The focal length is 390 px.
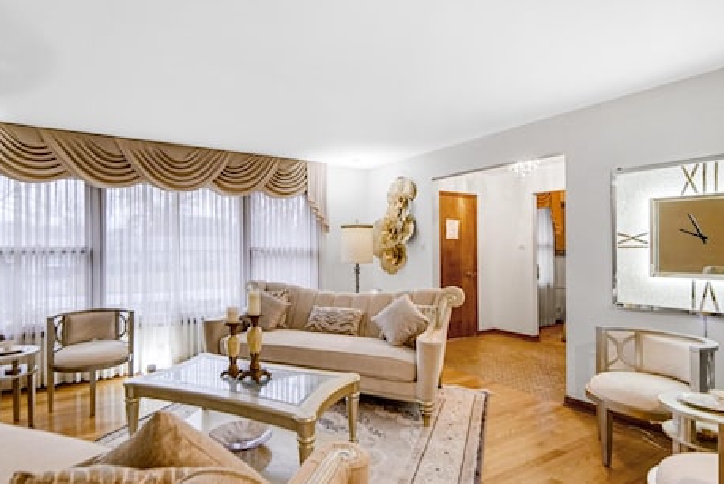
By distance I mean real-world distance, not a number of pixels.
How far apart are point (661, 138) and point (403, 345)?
2.29m

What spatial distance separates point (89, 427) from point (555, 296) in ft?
21.0

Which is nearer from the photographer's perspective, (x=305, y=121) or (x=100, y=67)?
(x=100, y=67)

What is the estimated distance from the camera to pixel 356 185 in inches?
216

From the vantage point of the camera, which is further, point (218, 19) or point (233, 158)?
point (233, 158)

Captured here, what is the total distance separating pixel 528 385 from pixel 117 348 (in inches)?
142

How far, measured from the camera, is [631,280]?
119 inches

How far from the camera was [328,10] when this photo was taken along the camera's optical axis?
6.09ft

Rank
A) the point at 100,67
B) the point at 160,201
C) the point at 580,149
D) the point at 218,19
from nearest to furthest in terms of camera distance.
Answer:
the point at 218,19 < the point at 100,67 < the point at 580,149 < the point at 160,201

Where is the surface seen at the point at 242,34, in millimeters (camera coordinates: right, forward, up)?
(-638, 2012, 1088)

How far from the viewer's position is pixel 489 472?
2247 mm

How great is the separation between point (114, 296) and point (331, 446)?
3.44 meters

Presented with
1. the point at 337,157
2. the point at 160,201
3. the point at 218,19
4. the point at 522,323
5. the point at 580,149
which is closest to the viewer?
the point at 218,19

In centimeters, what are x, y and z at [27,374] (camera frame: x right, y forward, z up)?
(-229, 243, -90)

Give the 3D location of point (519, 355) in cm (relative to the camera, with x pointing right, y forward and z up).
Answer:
(182, 485, -134)

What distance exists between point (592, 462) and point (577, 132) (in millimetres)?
2371

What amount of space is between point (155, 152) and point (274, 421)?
3.03 m

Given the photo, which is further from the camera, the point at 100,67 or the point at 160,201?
the point at 160,201

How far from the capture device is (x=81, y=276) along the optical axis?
3.47 m

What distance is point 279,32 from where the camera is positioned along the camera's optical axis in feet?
6.63

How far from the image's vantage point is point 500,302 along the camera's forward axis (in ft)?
20.0

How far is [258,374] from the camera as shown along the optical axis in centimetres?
236

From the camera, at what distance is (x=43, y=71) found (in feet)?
7.42
